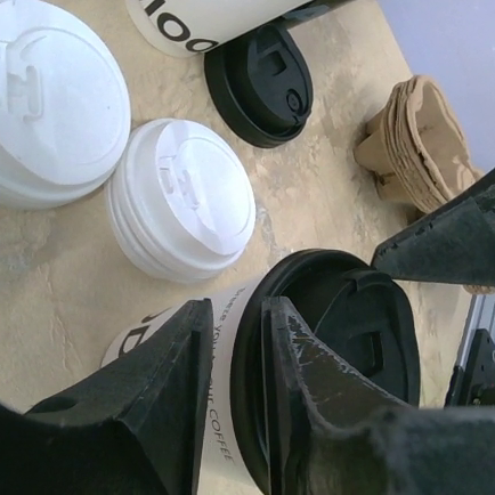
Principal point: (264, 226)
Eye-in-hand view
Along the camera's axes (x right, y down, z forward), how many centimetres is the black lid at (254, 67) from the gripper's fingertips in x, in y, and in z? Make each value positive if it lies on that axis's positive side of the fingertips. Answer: (0.2, -12.6, 16.3)
